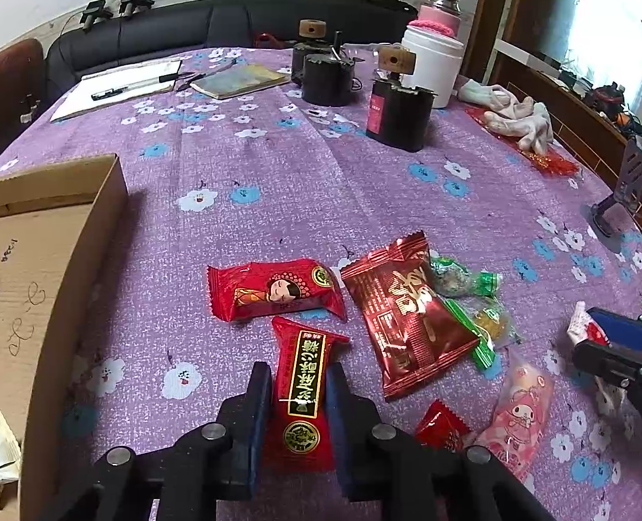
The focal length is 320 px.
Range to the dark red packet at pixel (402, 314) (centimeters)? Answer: The camera is 14.2 cm from the dark red packet at pixel (402, 314).
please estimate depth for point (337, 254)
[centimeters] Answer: 18.2 cm.
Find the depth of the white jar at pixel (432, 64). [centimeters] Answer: Looks like 33.1 cm.
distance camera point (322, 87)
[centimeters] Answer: 31.1 cm or so.
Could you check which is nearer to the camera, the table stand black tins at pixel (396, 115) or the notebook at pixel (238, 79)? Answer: The table stand black tins, by the look of it.
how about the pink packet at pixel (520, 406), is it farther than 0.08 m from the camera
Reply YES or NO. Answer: YES
